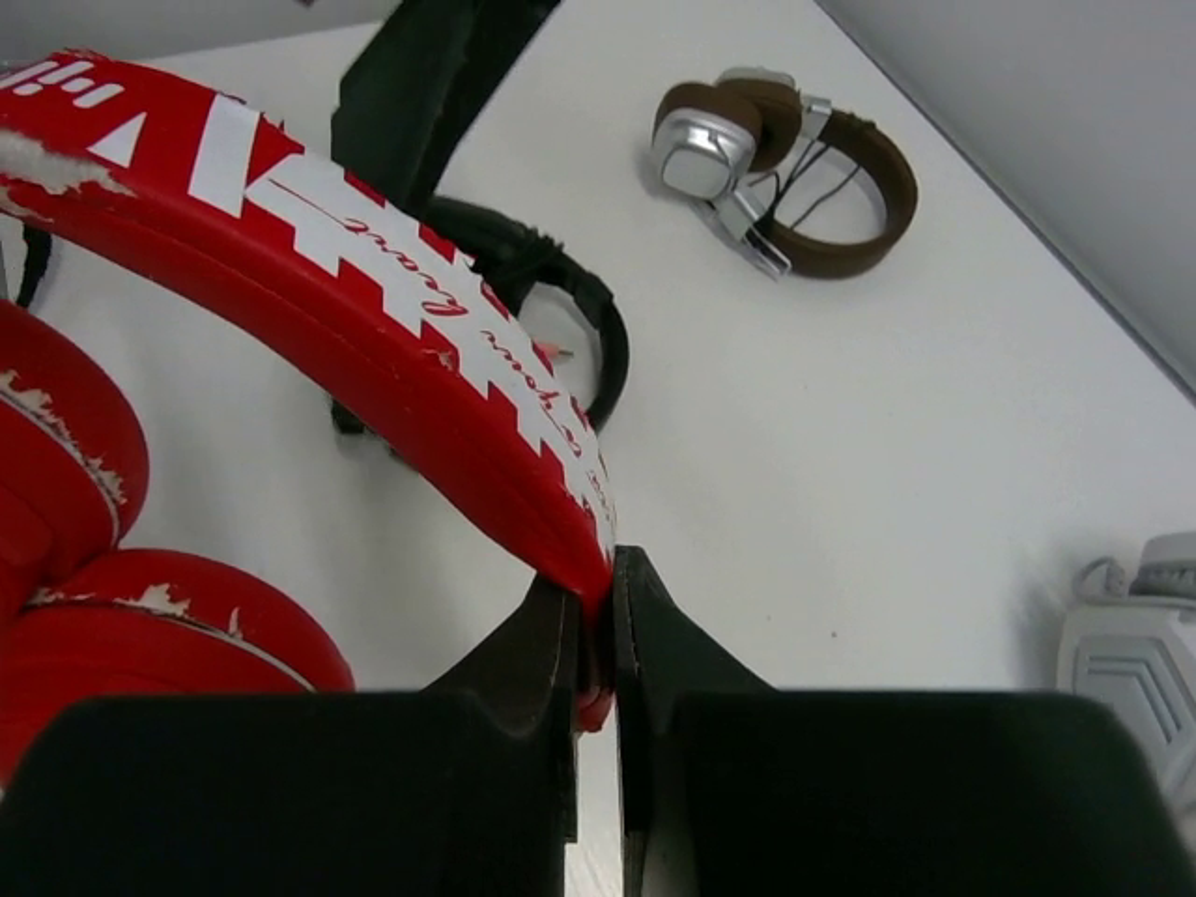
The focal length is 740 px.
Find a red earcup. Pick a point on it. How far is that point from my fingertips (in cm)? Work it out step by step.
Where the fingertips would meet: pixel (597, 564), depth ≈ 14.9 cm
Red earcup: pixel (71, 440), depth ≈ 15.7 cm
Ahead = object depth - fingertip depth = 15.7 - 14.9 = 0.8 cm
Right of the fingertips ≈ -11.4 cm
Down from the fingertips ≈ -2.5 cm
Straight-line distance = sqrt(ahead^2 + right^2 + down^2) = sqrt(0.8^2 + (-11.4)^2 + (-2.5)^2) = 11.7 cm
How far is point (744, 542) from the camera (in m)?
0.421
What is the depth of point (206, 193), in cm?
8.1
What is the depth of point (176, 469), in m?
0.405
